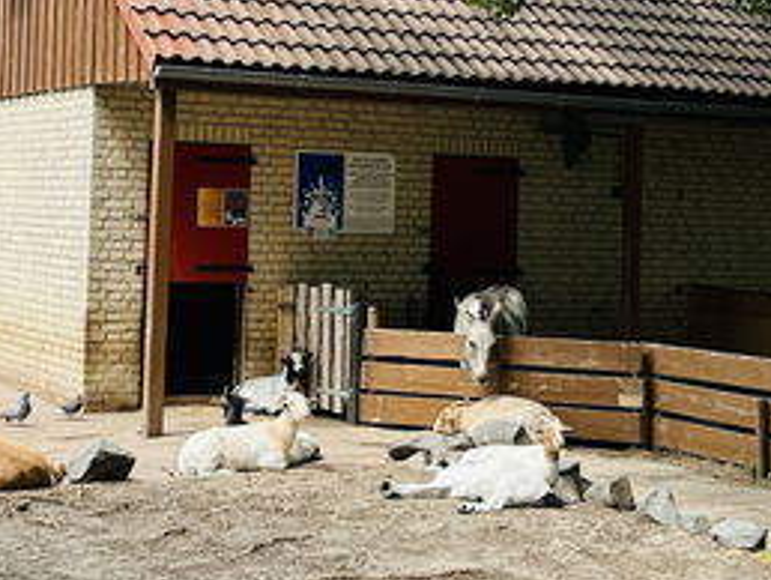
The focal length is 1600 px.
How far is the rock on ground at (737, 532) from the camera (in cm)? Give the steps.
Edge pixels: (709, 530), (765, 537)
Real size ≈ 35.7 cm
Size in pixels = sqrt((765 - 709)^2 + (537 - 530)^2) = 56 px
Distance from the camera = focal length * real size / size in pixels = 1600 * 35.7 / 56 = 1020.0 cm
